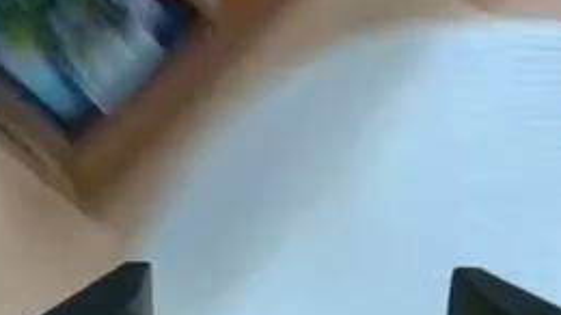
How far would I have to move to get from the spot at pixel (130, 309) to the spot at pixel (313, 292) in a straight line? I need it in centimetres. Answer in JSON. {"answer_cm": 19.6}
Tell me how far it is between the spot at pixel (495, 266) and the spot at pixel (268, 1). I need it in centimetres. Answer in JSON. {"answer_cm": 14.4}
Could you check if the spot at pixel (262, 285) is closer to the camera than 38 cm? Answer in JSON. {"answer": true}
Which is more close to camera, the spot at pixel (67, 121) or the spot at pixel (266, 14)? Answer in JSON. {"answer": "spot at pixel (67, 121)"}
Range to the spot at pixel (495, 266)? I need it in centimetres. Answer in JSON. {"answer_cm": 29.1}
